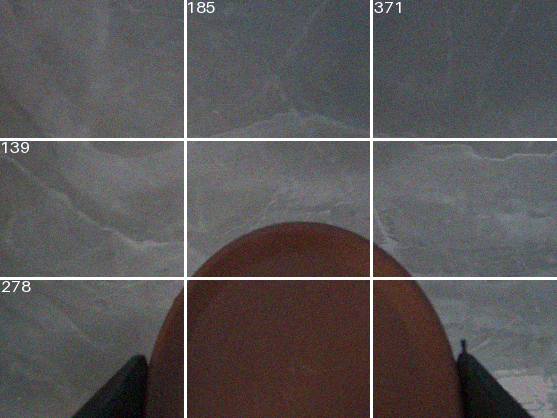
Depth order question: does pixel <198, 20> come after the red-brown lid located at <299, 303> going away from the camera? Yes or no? yes
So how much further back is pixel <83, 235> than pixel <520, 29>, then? Something like 10.0 cm.
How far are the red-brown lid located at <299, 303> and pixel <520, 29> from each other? They're about 16.2 cm apart.
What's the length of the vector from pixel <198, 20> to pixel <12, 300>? My estimate is 23.9 cm.
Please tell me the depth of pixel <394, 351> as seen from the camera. That's 8.6 cm.
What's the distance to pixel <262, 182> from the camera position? About 20.3 cm from the camera.
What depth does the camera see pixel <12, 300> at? That's 27.9 cm.
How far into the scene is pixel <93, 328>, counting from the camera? The camera is 25.7 cm from pixel <93, 328>.
